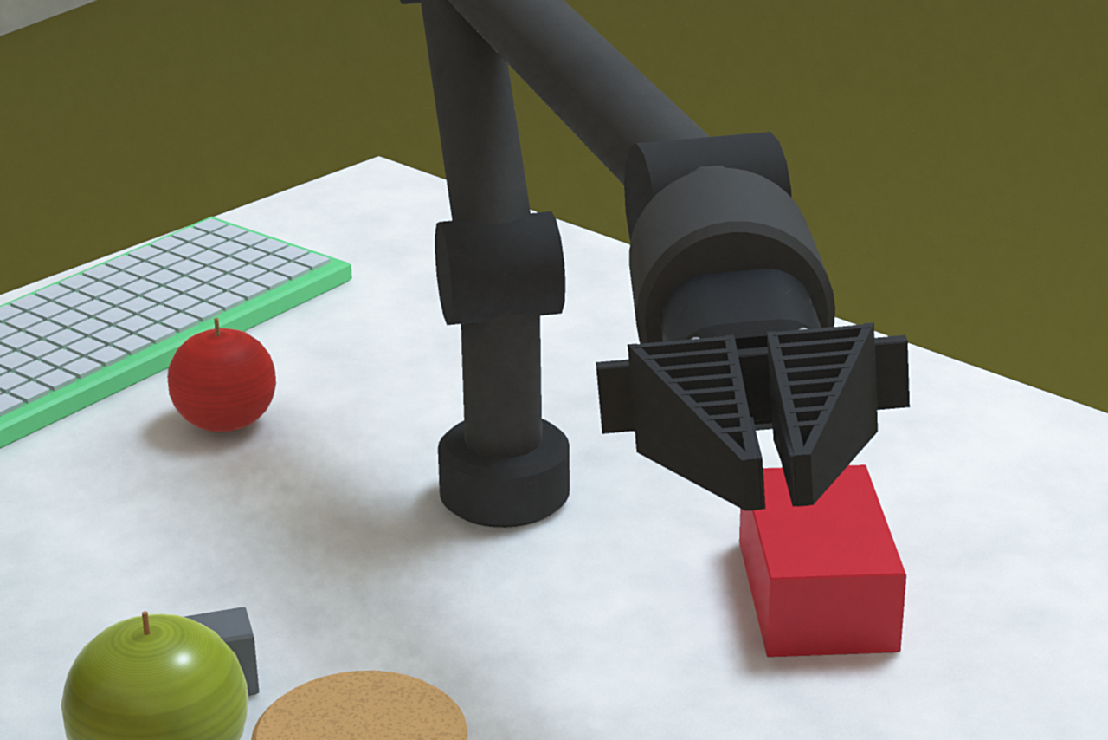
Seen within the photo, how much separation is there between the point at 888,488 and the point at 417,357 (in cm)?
30.5

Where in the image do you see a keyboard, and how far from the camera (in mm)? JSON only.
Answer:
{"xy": [144, 315], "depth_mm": 1259}

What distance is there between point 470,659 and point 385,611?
59 millimetres

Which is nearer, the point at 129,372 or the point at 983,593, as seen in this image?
the point at 983,593

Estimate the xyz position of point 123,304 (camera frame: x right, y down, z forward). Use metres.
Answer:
(-0.265, -0.040, 1.273)

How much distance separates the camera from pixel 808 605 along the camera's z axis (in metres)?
0.948

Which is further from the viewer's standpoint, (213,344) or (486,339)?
(213,344)

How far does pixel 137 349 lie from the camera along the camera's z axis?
1.219 meters

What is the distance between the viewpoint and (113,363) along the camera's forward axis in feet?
3.961

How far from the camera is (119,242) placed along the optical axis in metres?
3.332

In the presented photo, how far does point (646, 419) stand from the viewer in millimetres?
650

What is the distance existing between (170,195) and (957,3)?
1.844m

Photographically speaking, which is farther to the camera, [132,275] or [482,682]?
[132,275]

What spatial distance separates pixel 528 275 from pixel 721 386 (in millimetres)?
391

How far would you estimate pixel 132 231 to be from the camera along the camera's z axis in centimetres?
336.9

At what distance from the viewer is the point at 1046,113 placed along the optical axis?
3821 millimetres

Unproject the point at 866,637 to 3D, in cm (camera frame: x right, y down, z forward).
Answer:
(14.4, 12.3, 95.7)

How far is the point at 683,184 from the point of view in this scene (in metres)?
0.762
